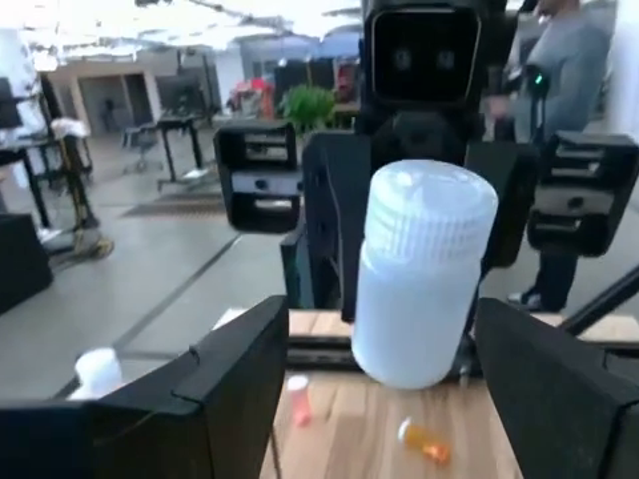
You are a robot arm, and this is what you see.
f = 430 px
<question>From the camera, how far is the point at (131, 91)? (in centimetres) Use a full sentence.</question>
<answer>From the viewpoint of this photo, the point at (131, 91) is 552.5 centimetres away.</answer>
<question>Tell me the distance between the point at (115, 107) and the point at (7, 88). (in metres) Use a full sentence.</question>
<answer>The 3D distance between the point at (115, 107) and the point at (7, 88) comes to 1.821 metres.</answer>
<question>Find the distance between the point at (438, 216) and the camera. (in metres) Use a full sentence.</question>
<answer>Relative to the camera, the point at (438, 216) sits at a depth of 0.094 metres.</answer>
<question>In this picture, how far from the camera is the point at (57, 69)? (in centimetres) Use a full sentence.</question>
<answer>In camera coordinates, the point at (57, 69) has a depth of 502.3 centimetres.</answer>
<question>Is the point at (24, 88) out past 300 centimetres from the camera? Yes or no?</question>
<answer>yes</answer>
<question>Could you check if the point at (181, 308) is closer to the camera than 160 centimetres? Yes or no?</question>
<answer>no</answer>
